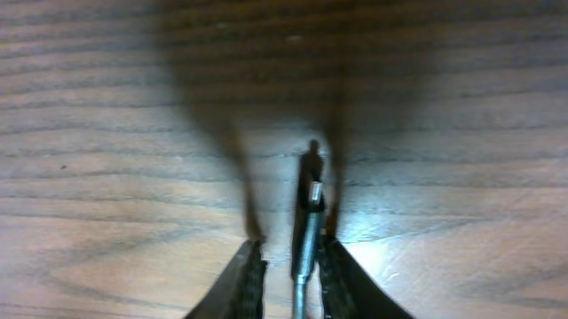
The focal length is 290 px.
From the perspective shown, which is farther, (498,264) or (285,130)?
(498,264)

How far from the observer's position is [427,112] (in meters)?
0.061

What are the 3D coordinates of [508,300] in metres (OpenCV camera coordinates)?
(0.085, 0.054, 0.107)

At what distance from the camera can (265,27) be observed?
0.052m

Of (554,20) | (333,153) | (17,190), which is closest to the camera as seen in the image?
(554,20)

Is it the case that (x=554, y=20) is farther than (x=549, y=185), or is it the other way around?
(x=549, y=185)

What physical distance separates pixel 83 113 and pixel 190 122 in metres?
0.026

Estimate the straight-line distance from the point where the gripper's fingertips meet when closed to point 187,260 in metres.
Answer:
0.038

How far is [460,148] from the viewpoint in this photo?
0.215 feet

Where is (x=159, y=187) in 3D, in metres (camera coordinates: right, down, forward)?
(-0.035, 0.008, 0.083)

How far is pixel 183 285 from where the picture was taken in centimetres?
12.1

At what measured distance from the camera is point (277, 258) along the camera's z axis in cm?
9.8

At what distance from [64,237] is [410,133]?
0.398ft

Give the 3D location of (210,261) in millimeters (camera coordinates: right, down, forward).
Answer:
(-26, 39, 107)

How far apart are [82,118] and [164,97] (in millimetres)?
23

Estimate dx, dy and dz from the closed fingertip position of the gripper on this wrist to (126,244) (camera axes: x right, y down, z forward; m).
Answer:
(-0.056, -0.003, 0.009)

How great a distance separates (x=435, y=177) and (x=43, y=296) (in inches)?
7.19

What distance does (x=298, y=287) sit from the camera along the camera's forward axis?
0.101 meters

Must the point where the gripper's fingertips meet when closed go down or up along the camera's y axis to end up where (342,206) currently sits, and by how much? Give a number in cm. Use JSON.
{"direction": "up", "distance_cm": 2.1}

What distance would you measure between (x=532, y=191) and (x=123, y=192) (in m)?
0.111

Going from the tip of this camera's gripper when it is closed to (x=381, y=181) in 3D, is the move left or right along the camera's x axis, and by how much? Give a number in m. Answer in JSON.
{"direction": "right", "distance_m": 0.026}

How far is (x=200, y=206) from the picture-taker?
86 mm

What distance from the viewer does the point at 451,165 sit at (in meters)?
0.069

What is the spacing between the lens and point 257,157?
72 mm

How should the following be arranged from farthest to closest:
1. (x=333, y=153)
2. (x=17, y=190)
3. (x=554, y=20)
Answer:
(x=17, y=190) → (x=333, y=153) → (x=554, y=20)

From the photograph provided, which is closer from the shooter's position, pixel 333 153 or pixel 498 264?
pixel 333 153
